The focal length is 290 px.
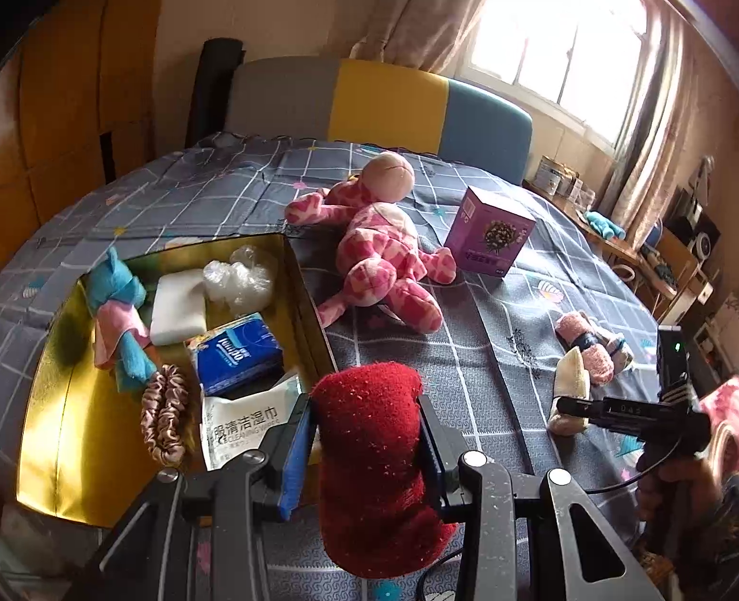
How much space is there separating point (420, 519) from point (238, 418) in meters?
0.14

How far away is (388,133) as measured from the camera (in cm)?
86.4

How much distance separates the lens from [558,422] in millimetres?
235

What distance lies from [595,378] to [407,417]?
35.1 centimetres

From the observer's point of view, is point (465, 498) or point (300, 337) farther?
point (300, 337)

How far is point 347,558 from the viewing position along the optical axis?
7.6 cm

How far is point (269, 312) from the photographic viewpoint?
284mm

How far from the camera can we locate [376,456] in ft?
0.28

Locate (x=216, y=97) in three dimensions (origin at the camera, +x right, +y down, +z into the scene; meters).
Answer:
(-0.546, -0.759, 0.774)

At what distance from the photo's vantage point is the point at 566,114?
3.392 feet

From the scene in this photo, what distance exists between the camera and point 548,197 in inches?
42.55

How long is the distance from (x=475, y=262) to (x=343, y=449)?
39.0cm

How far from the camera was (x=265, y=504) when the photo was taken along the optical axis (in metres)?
0.06

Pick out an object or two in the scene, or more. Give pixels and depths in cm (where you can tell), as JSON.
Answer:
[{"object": "red fuzzy sock", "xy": [374, 469], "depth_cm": 8.4}, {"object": "blue tissue pack", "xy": [238, 354], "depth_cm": 20.7}, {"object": "gold tray", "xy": [59, 450]}, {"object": "pink spotted plush toy", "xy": [384, 249], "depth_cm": 28.7}, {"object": "purple box", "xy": [489, 235], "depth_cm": 38.8}]

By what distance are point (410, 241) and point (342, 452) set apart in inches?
9.85

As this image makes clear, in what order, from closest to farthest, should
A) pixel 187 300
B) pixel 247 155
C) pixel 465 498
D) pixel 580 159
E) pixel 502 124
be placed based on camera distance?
pixel 465 498, pixel 187 300, pixel 247 155, pixel 502 124, pixel 580 159

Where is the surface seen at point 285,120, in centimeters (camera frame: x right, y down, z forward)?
(-27.4, -60.9, 81.8)

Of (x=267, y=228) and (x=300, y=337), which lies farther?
(x=267, y=228)
